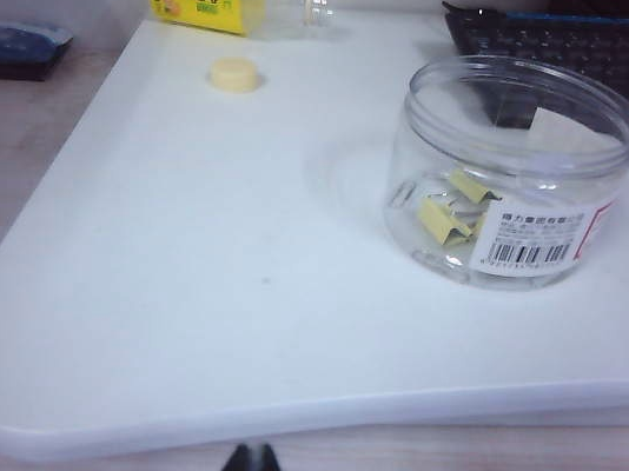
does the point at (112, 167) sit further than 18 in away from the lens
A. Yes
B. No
B.

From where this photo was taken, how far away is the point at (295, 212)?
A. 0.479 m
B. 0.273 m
B.

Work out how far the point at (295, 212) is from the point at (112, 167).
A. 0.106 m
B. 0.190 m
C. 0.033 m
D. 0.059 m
A.

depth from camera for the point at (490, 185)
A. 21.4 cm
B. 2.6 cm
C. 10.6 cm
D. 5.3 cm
A.

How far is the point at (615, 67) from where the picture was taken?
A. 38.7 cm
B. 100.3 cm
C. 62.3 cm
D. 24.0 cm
A.

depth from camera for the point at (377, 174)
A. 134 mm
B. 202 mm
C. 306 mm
C.

